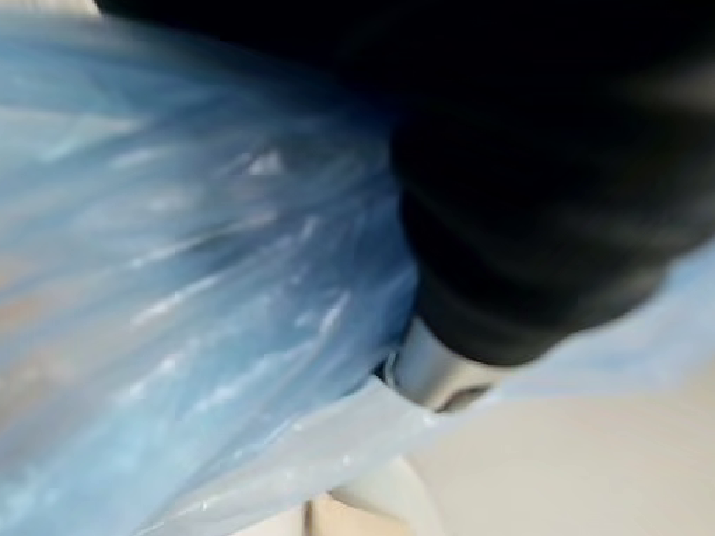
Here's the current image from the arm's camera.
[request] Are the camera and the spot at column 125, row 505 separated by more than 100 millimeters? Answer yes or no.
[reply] No.
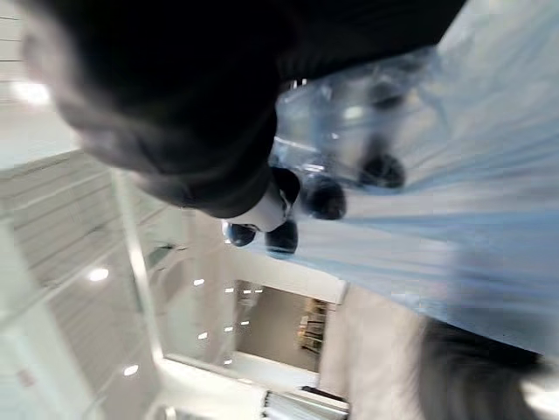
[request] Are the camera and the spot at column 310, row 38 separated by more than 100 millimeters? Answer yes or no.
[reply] No.
